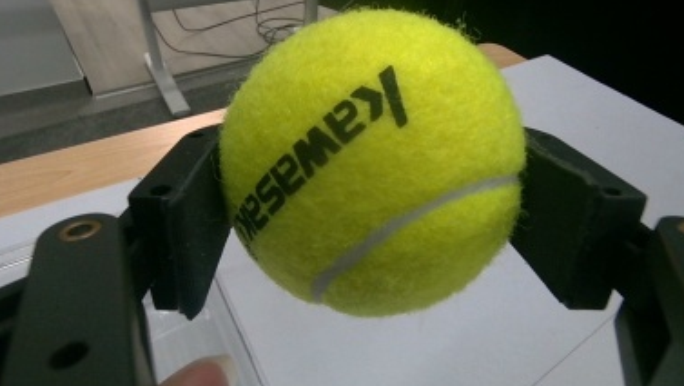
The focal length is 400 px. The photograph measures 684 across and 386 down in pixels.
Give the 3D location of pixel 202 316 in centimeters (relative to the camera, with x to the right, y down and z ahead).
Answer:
(-9.2, 8.1, 25.8)

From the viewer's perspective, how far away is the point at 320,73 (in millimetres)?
75

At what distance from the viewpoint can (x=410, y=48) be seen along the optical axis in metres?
0.076

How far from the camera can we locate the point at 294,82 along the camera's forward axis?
0.077 meters

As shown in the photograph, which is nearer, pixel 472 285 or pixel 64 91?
pixel 472 285

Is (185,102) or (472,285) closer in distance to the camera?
(472,285)

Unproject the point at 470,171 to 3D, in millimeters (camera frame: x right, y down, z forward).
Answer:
(25, -4, 76)

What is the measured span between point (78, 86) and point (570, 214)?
1.872 metres

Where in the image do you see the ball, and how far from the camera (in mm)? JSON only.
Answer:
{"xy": [372, 158], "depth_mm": 73}

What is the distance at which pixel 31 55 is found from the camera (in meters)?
1.424

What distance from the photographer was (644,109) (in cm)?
52.3

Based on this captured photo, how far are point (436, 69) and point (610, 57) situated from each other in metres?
1.343

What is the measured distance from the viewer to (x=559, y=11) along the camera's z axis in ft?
3.955

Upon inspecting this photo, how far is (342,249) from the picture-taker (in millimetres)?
79

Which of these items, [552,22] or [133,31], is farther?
[133,31]

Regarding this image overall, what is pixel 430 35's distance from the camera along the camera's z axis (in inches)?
3.12

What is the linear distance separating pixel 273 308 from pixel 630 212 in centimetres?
22.8

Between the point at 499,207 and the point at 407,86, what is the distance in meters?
0.032
